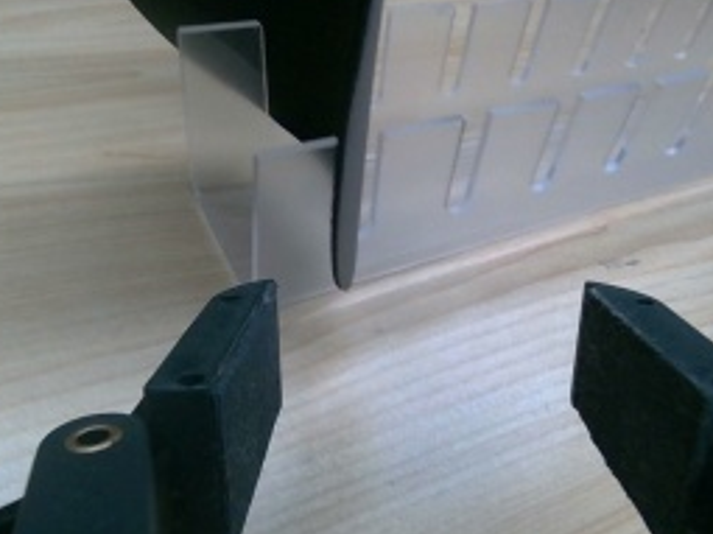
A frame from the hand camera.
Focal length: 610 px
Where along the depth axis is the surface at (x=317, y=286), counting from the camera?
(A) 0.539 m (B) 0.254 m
B
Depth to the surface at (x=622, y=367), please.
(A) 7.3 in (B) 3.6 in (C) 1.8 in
B
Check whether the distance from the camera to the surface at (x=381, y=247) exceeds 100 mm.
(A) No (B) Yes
B
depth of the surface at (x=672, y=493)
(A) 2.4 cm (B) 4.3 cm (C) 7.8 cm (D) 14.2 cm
C
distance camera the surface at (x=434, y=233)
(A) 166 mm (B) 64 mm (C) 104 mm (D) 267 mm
D
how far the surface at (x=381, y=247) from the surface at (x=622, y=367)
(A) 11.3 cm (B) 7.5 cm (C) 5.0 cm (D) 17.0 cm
D
